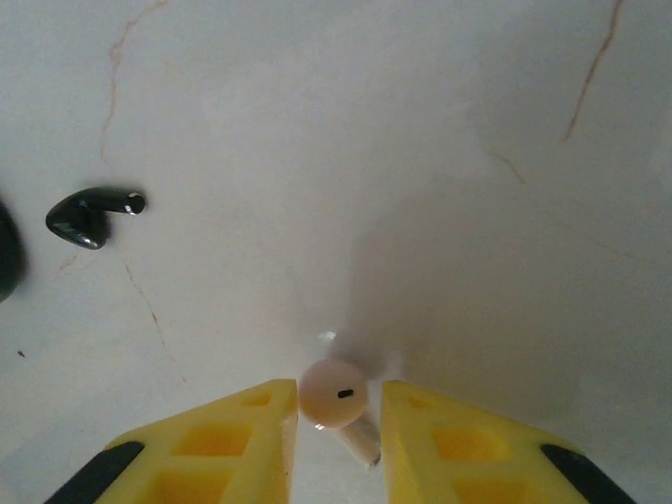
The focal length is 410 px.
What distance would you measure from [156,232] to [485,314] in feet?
0.29

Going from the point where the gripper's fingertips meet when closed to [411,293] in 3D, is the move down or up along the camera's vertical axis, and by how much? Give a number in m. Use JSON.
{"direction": "up", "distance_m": 0.025}

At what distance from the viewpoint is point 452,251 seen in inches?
3.24

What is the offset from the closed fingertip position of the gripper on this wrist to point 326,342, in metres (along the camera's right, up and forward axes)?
(-0.003, 0.011, 0.011)

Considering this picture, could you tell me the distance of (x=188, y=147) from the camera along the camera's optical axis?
0.10 m

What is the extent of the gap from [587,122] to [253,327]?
0.09 metres

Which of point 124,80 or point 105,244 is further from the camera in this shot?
point 105,244

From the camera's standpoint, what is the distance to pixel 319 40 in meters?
0.08

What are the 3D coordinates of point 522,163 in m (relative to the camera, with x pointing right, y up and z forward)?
(0.033, 0.015, 0.071)

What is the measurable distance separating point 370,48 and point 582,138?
0.131 ft

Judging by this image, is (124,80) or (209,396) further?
(209,396)

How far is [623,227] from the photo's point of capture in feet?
0.22

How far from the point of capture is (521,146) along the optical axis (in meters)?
0.07

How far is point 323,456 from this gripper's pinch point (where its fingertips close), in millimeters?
37

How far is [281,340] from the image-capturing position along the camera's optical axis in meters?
0.11

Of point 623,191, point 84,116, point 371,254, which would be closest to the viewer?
point 623,191

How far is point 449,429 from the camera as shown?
0.07m

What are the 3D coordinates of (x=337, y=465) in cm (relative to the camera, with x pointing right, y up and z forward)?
(0.1, -6.2, 11.9)

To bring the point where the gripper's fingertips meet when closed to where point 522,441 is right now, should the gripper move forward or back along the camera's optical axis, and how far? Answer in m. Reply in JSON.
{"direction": "back", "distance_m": 0.029}

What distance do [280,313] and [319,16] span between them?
6.9 centimetres

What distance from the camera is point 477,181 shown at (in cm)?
7.6

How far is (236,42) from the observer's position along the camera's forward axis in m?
0.09

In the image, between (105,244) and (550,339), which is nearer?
(550,339)

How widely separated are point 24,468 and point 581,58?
1.022ft

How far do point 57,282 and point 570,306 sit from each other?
16.2 centimetres

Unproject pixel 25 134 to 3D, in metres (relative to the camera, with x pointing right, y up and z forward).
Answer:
(-0.096, 0.036, 0.127)

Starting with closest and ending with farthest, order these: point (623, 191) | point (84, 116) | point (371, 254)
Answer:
point (623, 191), point (371, 254), point (84, 116)
